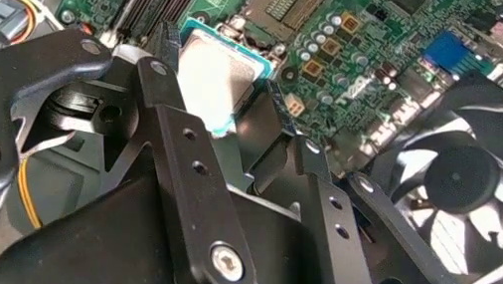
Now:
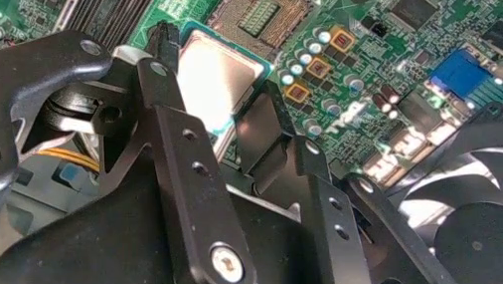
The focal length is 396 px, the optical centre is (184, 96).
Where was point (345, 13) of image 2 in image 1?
[353, 1]
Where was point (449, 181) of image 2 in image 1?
[437, 136]
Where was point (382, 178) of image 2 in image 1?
[382, 142]
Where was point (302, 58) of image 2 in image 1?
[318, 38]
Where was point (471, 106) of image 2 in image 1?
[456, 78]
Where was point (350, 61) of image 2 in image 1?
[356, 41]
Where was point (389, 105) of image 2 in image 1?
[388, 78]
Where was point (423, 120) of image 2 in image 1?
[417, 90]
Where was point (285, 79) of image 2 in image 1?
[303, 56]
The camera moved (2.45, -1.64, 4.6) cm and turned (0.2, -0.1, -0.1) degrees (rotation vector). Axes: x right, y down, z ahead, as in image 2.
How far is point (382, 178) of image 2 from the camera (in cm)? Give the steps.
Match in image 1: (382, 142)
Lens distortion: small
Without the rotation = (382, 142) rotated by (-0.2, 0.1, 0.1) degrees = (383, 144)
Parallax in y = 144 - 178 = -34 px
Pixels from centre = 144 - 96 = 48 px
Depth = (focal length · move down - pixels from centre · move ahead) / parallax = (396 · (-1.64) - 48 · 4.6) / (-34) = (-649.44 - 220.8) / (-34) = -870.24 / (-34) = 25.6 cm
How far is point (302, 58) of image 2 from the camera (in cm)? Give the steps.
Match in image 1: (318, 38)
Lens distortion: small
Without the rotation = (318, 38) rotated by (-0.2, 0.1, 0.1) degrees = (319, 40)
Parallax in y = 40 - 58 = -18 px
Pixels from centre = 40 - 96 = -56 px
Depth = (focal length · move down - pixels from centre · move ahead) / parallax = (396 · (-1.64) - (-56) · 4.6) / (-18) = (-649.44 - (-257.6)) / (-18) = -391.84 / (-18) = 21.8 cm
